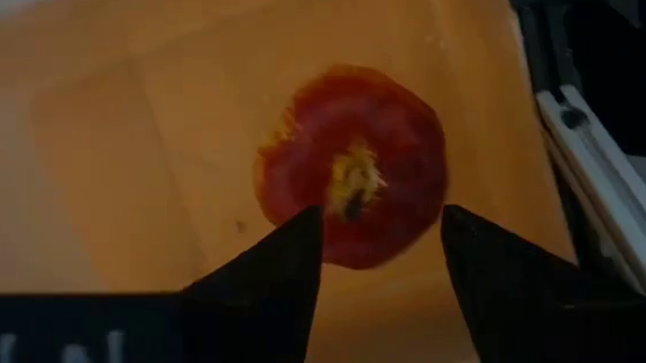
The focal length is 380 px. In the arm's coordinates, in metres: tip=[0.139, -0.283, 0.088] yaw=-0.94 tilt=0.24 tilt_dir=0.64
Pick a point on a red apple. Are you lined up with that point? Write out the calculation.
Red apple: at (353, 166)
Where the gripper would land: (382, 207)
Gap right in the picture ≈ -0.010 m
Gap up in the picture ≈ 0.013 m
Picture right, in the arm's axes = (cos(yaw), sin(yaw)) = (cos(-0.94), sin(-0.94)) = (0.590, -0.808)
Picture up, in the arm's axes = (-sin(yaw), cos(yaw)) = (0.808, 0.590)
Move = gap right × picture right + gap up × picture up = -0.010 × (0.590, -0.808) + 0.013 × (0.808, 0.590) = (0.005, 0.016) m
Target = tip + move = (0.139, -0.283) + (0.005, 0.016) = (0.144, -0.267) m
Distance to move = √(0.005² + 0.016²) = 0.017 m
Lined up (within 0.02 m)? 0.017 < 0.02, so yes
